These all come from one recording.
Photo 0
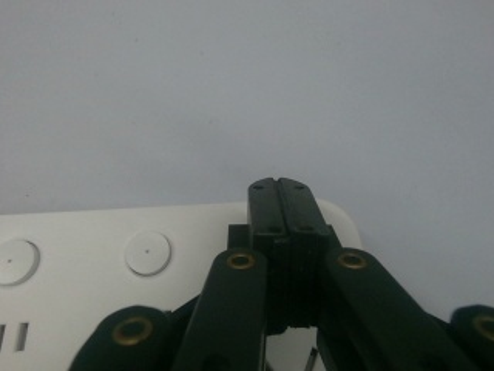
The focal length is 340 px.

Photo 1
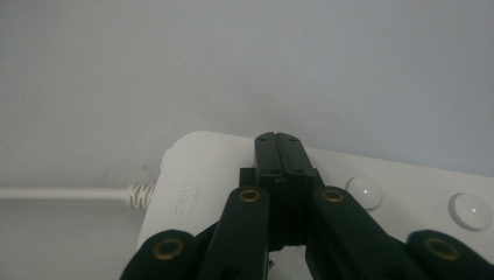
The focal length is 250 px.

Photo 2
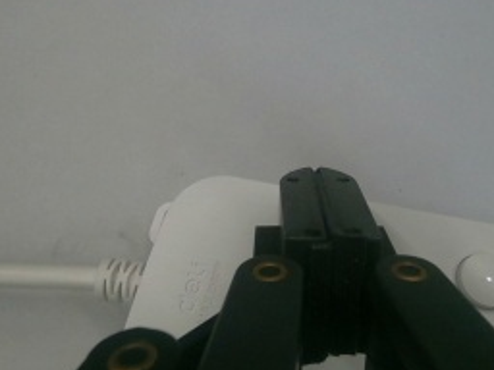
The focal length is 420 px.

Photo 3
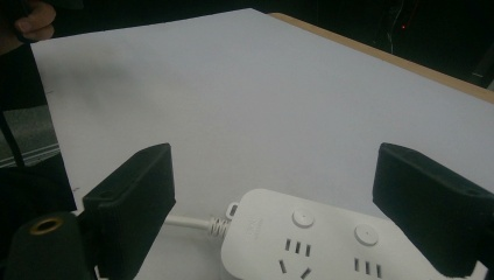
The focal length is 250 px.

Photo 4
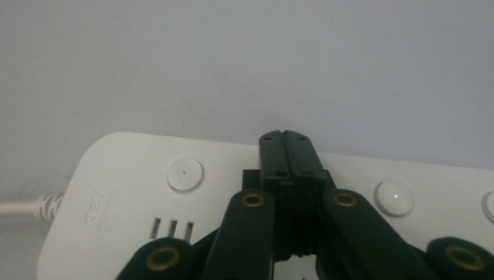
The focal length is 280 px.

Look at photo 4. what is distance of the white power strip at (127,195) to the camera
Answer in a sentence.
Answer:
Measured from the camera, the white power strip at (127,195) is 110 mm away.
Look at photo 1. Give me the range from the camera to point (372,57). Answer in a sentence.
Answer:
Seen from the camera, point (372,57) lies at a depth of 174 mm.
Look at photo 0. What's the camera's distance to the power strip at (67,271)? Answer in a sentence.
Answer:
In camera coordinates, the power strip at (67,271) has a depth of 104 mm.
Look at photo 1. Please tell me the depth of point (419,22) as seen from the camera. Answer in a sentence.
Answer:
Point (419,22) sits 187 mm from the camera.
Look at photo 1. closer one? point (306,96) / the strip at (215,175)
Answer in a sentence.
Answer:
In the depth comparison of point (306,96) and the strip at (215,175), the closer one is the strip at (215,175).
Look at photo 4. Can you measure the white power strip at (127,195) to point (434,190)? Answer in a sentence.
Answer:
The 3D distance between the white power strip at (127,195) and point (434,190) comes to 121 mm.
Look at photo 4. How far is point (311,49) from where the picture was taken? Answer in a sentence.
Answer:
The distance from the camera to point (311,49) is 183 mm.
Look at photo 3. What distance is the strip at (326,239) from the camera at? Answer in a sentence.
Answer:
Looking through the camera, the strip at (326,239) is about 161 mm away.
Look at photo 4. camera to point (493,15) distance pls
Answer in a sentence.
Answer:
Looking through the camera, point (493,15) is about 195 mm away.
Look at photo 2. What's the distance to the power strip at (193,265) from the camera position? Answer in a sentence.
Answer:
Judging by eye, the power strip at (193,265) is 111 mm from the camera.
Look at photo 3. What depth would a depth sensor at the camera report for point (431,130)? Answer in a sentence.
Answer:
From the lens, point (431,130) is about 308 mm away.
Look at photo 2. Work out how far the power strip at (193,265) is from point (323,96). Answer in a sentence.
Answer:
The power strip at (193,265) and point (323,96) sit about 94 mm from each other.
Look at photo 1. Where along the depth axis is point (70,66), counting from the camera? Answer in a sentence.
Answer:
Point (70,66) sits 176 mm from the camera.
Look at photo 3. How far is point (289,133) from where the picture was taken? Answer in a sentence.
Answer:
The distance from the camera to point (289,133) is 290 mm.
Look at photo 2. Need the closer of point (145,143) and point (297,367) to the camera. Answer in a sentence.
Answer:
Between point (145,143) and point (297,367), the lens is nearest to point (297,367).
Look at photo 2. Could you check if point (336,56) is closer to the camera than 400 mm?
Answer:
yes
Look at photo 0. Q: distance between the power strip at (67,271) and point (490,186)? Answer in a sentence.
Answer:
The power strip at (67,271) and point (490,186) are 196 mm apart.
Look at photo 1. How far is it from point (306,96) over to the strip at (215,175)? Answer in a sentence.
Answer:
The straight-line distance between point (306,96) and the strip at (215,175) is 85 mm.
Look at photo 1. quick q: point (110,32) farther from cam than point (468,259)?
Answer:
yes
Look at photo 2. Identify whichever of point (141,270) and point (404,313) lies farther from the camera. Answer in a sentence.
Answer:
Ranking point (141,270) and point (404,313) by depth, the farther comes out as point (141,270).
